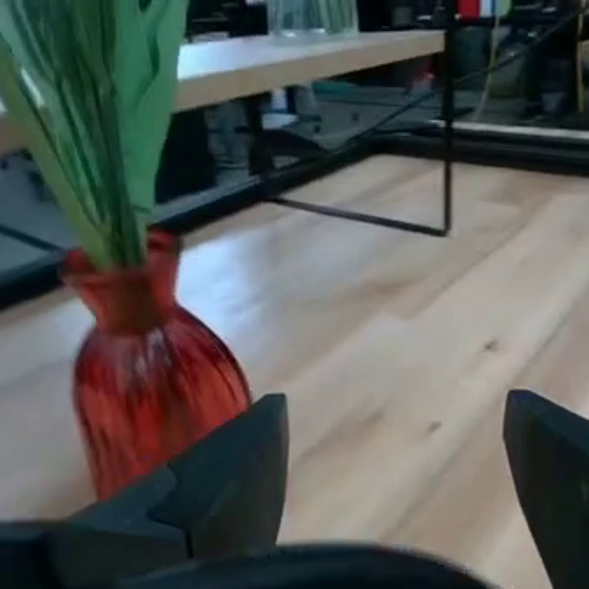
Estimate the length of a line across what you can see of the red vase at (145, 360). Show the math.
Physical span ≈ 4.8 cm
Edge pixels: (73, 378), (222, 342)
Apparent span = √((222 − 73)² + (378 − 342)²) = 153 px
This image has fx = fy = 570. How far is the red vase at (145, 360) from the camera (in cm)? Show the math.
Depth = focal length × physical span / apparent span = 570 × 4.8 / 153 = 17.9 cm
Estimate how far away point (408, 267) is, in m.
0.41
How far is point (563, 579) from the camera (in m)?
0.08
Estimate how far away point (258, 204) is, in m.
0.56
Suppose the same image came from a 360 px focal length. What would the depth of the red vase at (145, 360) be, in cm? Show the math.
Depth = focal length × physical span / apparent span = 360 × 4.8 / 153 = 11.3 cm
